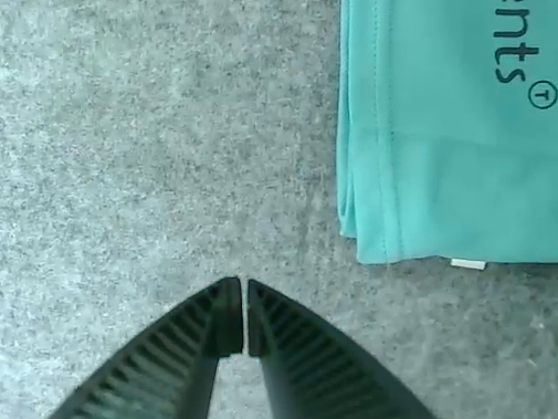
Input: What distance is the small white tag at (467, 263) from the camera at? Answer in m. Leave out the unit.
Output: 0.22
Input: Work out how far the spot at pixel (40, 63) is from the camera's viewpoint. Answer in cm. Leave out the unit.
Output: 23
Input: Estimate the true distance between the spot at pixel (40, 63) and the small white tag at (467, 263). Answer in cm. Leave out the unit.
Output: 21
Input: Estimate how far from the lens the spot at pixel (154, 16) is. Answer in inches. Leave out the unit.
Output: 9
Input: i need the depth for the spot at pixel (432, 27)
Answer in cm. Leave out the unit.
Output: 21
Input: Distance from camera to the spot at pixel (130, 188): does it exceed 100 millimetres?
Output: yes
